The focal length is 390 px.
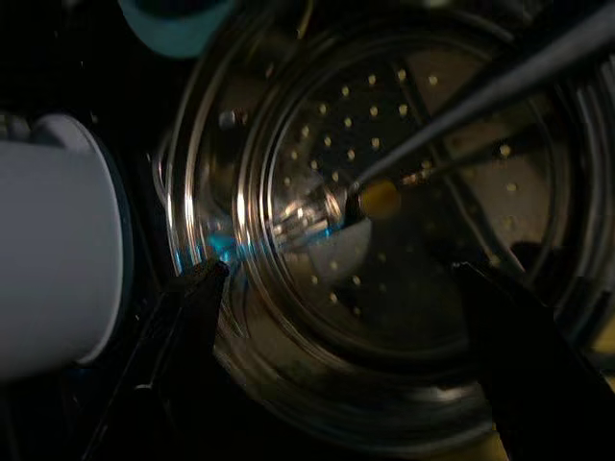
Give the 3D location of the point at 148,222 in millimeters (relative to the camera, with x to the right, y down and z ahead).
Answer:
(-130, -4, 315)

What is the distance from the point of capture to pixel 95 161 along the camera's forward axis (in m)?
0.335

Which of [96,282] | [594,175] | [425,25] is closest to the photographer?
[594,175]

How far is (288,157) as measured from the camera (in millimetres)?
237

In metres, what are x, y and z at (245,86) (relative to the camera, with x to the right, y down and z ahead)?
(-0.037, -0.080, 0.224)

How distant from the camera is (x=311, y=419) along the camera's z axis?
19.2 cm

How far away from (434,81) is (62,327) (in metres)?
0.308

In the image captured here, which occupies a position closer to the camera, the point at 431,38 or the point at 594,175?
the point at 594,175

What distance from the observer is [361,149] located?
0.695 feet

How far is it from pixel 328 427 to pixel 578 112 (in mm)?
164

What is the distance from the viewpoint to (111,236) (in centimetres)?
31.6

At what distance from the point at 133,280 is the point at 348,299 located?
0.206 metres

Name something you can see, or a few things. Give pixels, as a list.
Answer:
- slim metal utensil (461,107)

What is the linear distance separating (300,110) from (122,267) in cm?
20.3

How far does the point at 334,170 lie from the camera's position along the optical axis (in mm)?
221

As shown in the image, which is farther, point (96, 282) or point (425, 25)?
point (96, 282)

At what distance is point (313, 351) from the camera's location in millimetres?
212

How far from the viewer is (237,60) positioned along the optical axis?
217 mm
